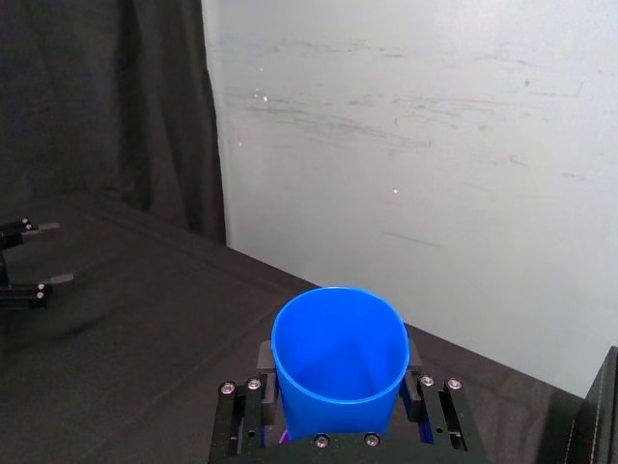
Pixel (558,239) and pixel (191,327): distance (centimeters)? Return JSON.
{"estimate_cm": 54.8}
Camera-to-pixel (558,239) range (centimeters)? Return JSON.
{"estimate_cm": 58.2}
Who's closer to the camera, pixel (294,30) or pixel (35,342)? Return JSON.
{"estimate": "pixel (35,342)"}
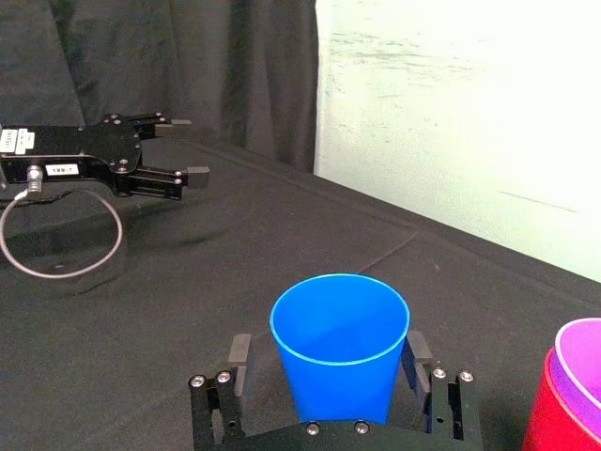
Pixel (391,227) and pixel (75,266): distance (centimeters)? Return JSON.
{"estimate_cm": 32.5}
Camera-to-pixel (391,227) range (centimeters)? Return JSON.
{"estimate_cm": 42.6}
Who's closer to the camera, pixel (96,337) or pixel (444,95)? Return JSON.
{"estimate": "pixel (96,337)"}
